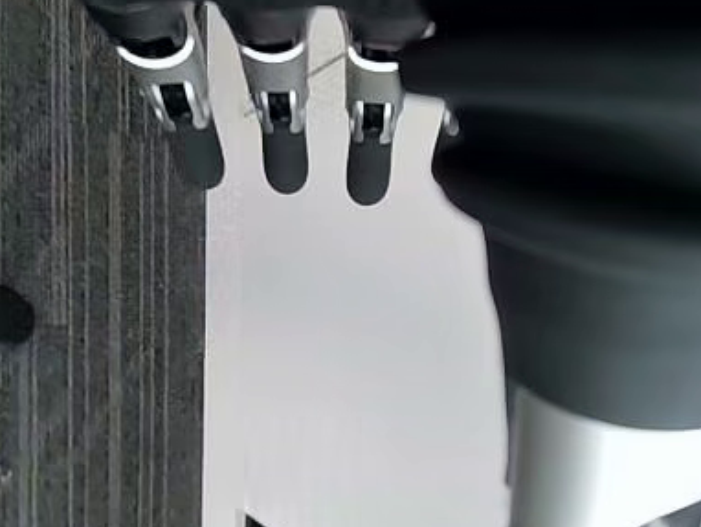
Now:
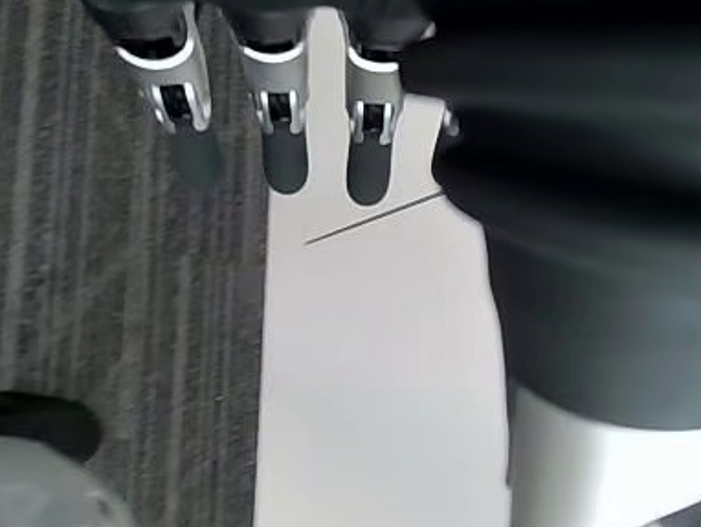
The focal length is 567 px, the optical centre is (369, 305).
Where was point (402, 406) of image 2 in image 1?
[338, 274]
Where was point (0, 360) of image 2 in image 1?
out of view
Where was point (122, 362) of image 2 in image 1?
[52, 246]
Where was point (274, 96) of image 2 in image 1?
on the gripper
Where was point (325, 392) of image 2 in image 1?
[266, 272]
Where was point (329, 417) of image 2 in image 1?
[270, 297]
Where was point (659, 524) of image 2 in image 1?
on the gripper
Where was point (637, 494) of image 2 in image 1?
on the gripper
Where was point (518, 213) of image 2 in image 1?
on the gripper
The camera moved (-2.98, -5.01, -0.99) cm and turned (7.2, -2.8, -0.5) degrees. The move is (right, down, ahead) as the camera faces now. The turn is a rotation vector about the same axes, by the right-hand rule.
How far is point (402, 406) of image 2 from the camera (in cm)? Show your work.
In image 1: (338, 274)
Lens distortion: small
With the camera's turn undone = (338, 274) rotated by (-7.2, 2.8, 0.5) degrees = (366, 345)
Disparity in y = 345 - 406 = -61 px
Pixels from centre = 345 - 305 = 40 px
Depth = (focal length × move down - pixels from centre × move ahead) / disparity = (567 × (-5.01) - 40 × (-0.99)) / (-61) = (-2840.67 - (-39.6)) / (-61) = -2801.07 / (-61) = 45.9 cm
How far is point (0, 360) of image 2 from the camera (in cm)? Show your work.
In image 1: out of view, so can't triangulate
Depth ≈ 55.3 cm
